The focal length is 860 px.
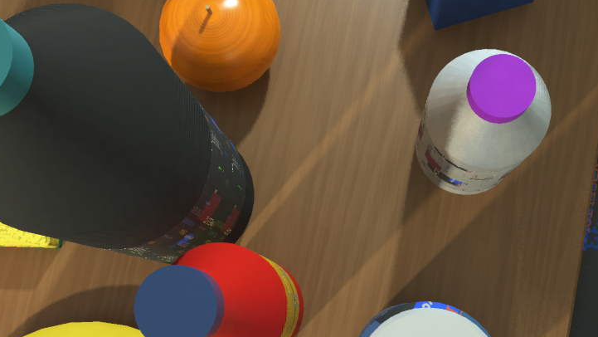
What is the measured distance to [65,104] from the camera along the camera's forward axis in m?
0.273

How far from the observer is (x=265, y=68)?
524 mm

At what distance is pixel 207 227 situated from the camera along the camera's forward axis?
444mm

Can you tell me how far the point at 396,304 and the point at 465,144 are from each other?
14.1 cm

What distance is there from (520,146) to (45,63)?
0.247 m

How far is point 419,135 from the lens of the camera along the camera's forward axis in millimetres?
505

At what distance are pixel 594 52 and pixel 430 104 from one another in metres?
0.164

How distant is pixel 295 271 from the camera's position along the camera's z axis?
1.759ft

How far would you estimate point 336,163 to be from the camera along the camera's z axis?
0.545m

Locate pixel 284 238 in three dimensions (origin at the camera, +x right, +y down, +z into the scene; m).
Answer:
(-0.009, 0.044, 0.540)

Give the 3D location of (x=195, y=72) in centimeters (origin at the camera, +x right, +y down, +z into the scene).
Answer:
(-6.1, -5.6, 50.8)

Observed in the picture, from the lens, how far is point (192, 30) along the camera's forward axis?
0.496 meters

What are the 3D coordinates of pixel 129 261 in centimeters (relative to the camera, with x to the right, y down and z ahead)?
(-10.7, 5.8, 54.5)

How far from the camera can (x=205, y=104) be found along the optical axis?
0.558 m

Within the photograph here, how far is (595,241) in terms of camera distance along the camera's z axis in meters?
1.144
